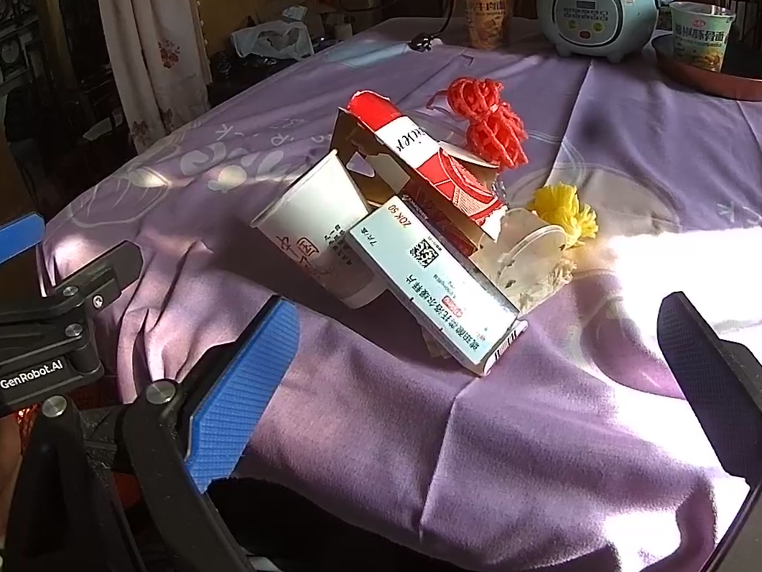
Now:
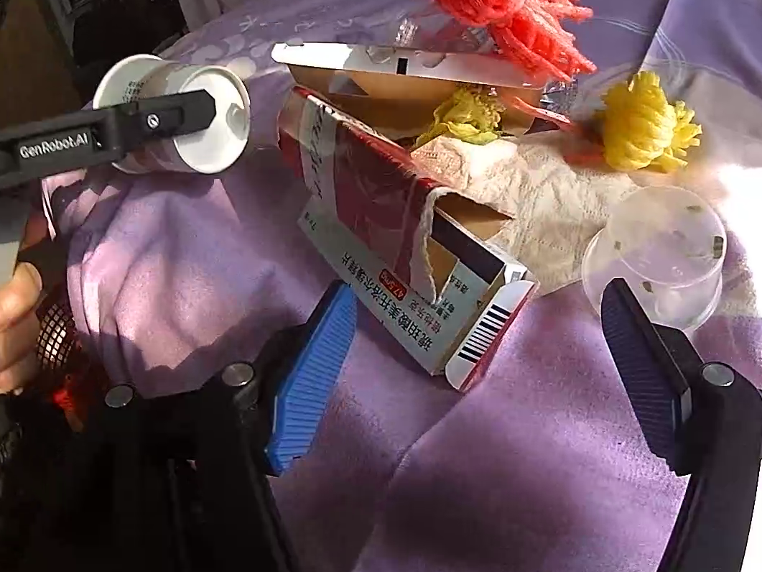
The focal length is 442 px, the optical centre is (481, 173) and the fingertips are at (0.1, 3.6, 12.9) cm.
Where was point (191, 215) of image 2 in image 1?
[255, 294]
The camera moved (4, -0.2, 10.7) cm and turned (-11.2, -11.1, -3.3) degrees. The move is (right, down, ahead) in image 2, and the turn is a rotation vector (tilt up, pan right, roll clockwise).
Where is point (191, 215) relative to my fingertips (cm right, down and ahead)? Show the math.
Same point in image 1: (255, 294)
Lens distortion: too large to triangulate
Depth ≈ 18.3 cm
Right of the camera ≈ -14.3 cm
Down from the camera ≈ 2.1 cm
From the fingertips = (right, down, depth) - fingertips = (-14.3, 2.1, 18.3) - (0.1, 3.6, 12.9) = (-14.4, -1.5, 5.4) cm
Between the fingers? no
